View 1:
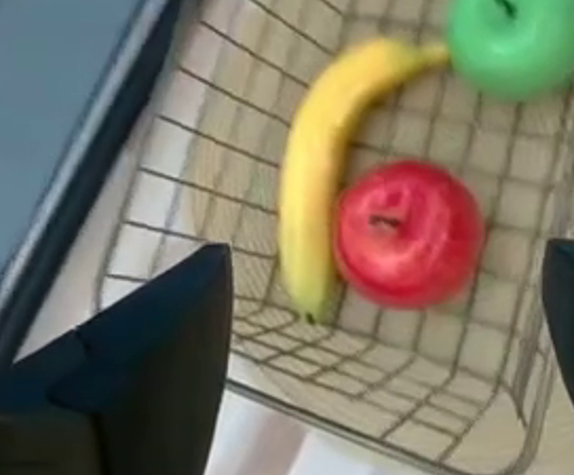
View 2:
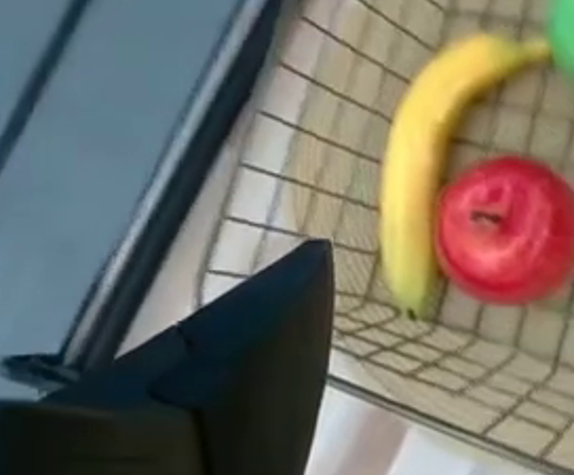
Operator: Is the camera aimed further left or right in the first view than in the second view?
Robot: right
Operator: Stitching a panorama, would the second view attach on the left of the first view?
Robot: yes
